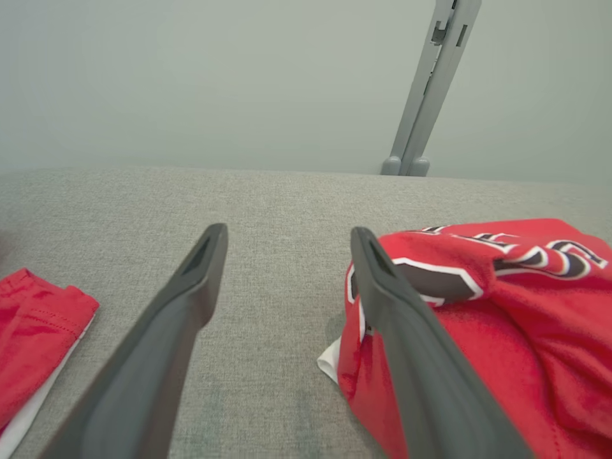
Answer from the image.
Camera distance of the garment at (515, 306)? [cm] 12.3
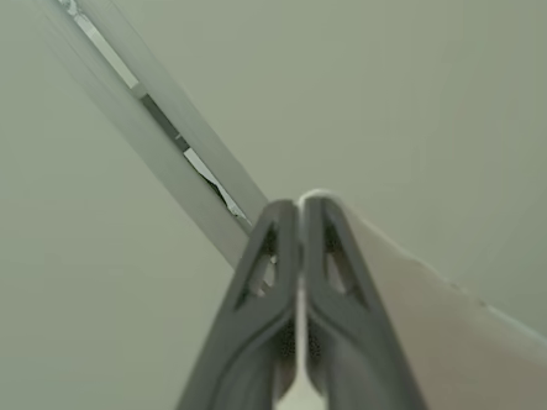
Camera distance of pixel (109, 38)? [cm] 60.3
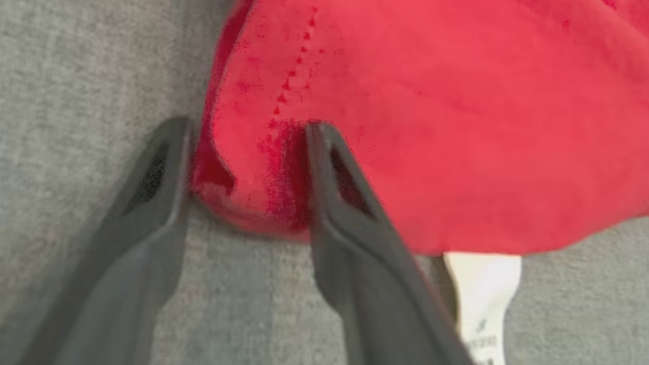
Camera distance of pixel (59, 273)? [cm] 7.7
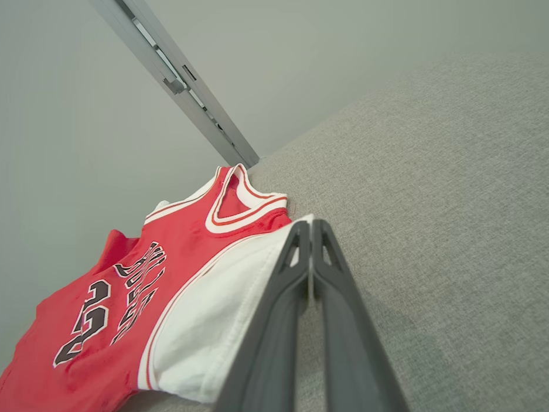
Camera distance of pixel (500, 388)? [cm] 11.0
